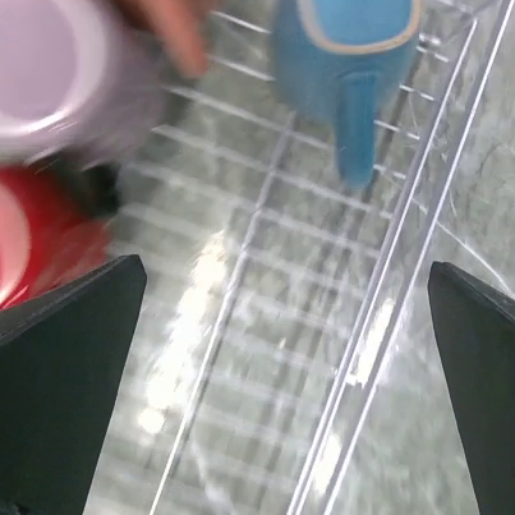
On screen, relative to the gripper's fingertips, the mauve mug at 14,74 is higher.
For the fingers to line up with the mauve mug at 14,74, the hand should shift 0.122 m to the left.
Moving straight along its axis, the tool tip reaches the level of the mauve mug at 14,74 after 0.100 m.
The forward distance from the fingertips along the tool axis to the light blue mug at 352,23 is 0.108 m.
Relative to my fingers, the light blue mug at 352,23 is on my right.
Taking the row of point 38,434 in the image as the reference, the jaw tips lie above it.
